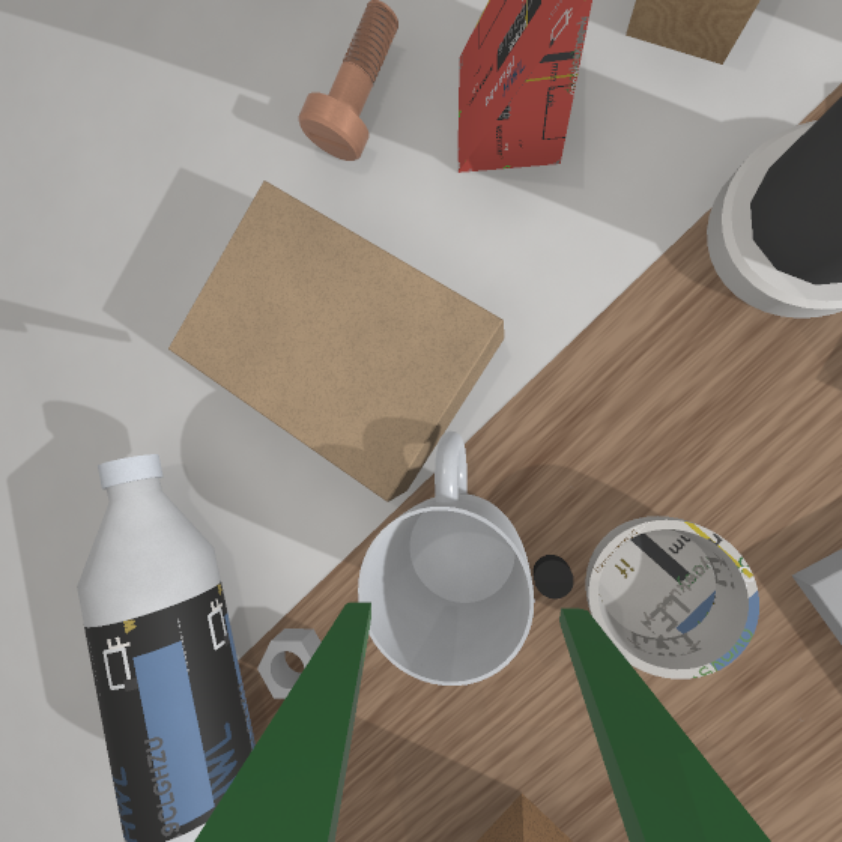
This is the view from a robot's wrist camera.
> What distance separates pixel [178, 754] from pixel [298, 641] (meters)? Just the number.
0.071
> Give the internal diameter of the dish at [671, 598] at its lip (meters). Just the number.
0.064
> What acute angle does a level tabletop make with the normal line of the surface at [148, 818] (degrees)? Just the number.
85
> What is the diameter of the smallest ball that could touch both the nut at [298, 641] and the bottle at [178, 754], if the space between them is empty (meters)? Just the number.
0.010
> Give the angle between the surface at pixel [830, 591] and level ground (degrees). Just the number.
0
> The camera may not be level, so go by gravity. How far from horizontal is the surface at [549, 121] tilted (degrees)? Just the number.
90
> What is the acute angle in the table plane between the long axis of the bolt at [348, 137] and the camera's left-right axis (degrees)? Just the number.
65
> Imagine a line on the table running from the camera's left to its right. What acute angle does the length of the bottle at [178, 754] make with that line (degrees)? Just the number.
76
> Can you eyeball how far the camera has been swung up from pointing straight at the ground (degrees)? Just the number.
11
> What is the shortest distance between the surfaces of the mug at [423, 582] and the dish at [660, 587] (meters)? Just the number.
0.029
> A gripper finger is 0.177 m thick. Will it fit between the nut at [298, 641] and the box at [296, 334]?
No.
